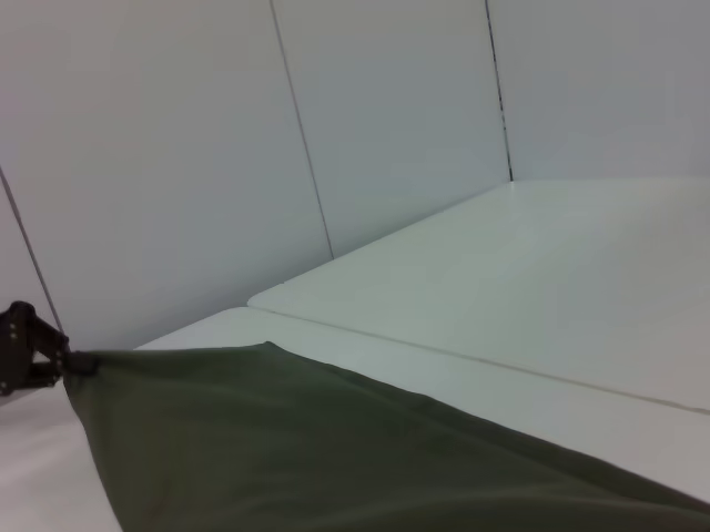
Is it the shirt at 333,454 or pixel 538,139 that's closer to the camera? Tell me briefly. That would be the shirt at 333,454.
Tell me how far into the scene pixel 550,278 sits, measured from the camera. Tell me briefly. Somewhere near 74.1 cm.
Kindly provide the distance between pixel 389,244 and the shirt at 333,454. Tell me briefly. I get 59.2 cm.
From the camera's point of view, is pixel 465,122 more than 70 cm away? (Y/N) Y.
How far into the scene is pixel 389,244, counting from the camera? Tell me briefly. 104.9 cm from the camera.
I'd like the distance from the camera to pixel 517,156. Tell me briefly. It's about 123.4 cm away.
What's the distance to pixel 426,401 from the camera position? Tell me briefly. 53.5 cm, roughly.
